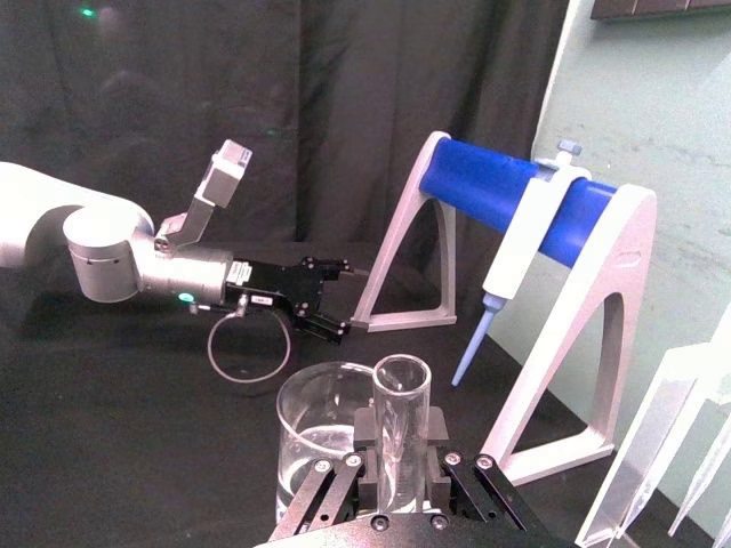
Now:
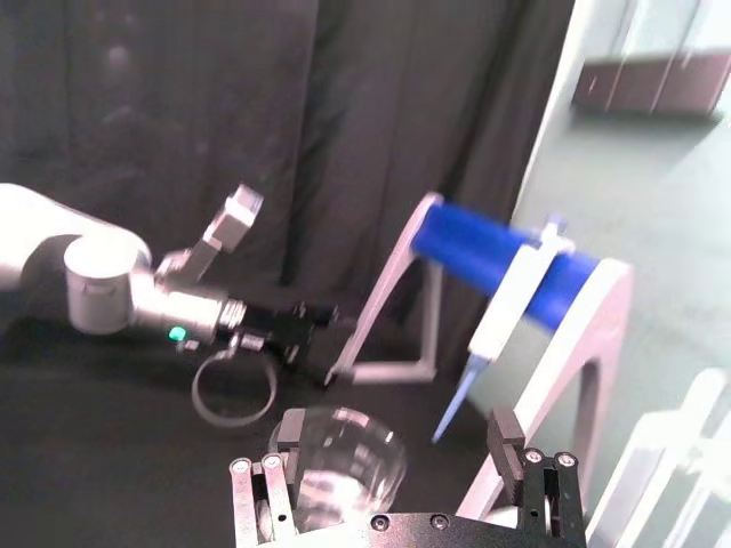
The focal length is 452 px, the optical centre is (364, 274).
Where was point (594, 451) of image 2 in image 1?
[621, 386]
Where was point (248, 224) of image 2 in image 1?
[238, 179]
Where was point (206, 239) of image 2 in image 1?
[199, 197]
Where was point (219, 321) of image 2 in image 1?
[226, 281]
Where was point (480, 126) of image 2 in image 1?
[491, 51]
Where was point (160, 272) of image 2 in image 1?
[160, 236]
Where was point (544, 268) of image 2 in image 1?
[557, 201]
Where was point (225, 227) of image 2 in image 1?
[216, 184]
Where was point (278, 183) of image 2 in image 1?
[281, 135]
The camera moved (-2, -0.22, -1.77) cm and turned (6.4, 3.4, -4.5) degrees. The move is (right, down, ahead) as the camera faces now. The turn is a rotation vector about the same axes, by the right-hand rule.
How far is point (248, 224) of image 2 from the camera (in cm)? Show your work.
Same point in image 1: (238, 179)
Lens distortion: small
Corrected for the turn = (238, 179) rotated by (-6.4, -3.4, 4.5) degrees = (217, 219)
Disparity in x = 217 - 248 = -31 px
Pixels from centre = 217 - 364 = -147 px
Depth = (focal length · move right - pixels from centre · move ahead) / disparity = (452 · (-2) - (-147) · (-1.77)) / (-31) = (-904 - 260.19) / (-31) = -1164.19 / (-31) = 37.6 cm
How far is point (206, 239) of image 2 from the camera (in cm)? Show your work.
Same point in image 1: (199, 197)
Lens distortion: small
Corrected for the turn = (199, 197) rotated by (-6.4, -3.4, 4.5) degrees = (175, 233)
Disparity in x = 175 - 206 = -31 px
Pixels from centre = 175 - 364 = -189 px
Depth = (focal length · move right - pixels from centre · move ahead) / disparity = (452 · (-2) - (-189) · (-1.77)) / (-31) = (-904 - 334.53) / (-31) = -1238.53 / (-31) = 40.0 cm
